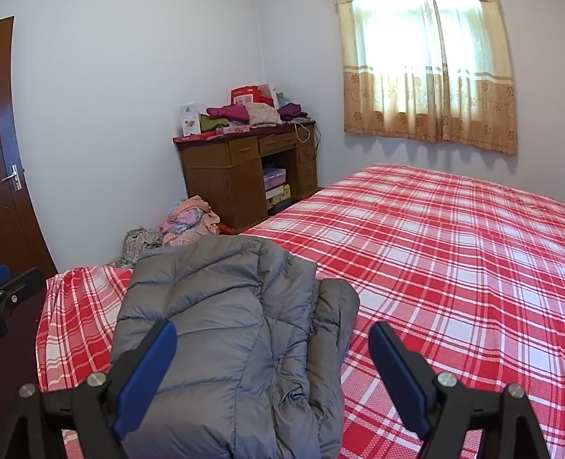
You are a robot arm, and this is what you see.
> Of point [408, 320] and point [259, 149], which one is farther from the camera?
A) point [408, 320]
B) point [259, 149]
B
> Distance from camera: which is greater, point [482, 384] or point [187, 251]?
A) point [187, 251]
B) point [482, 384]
A
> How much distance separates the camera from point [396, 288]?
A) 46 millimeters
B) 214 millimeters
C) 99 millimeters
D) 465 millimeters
D
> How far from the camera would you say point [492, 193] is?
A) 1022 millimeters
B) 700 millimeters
A
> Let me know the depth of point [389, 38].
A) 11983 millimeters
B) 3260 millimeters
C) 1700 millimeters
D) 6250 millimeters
C
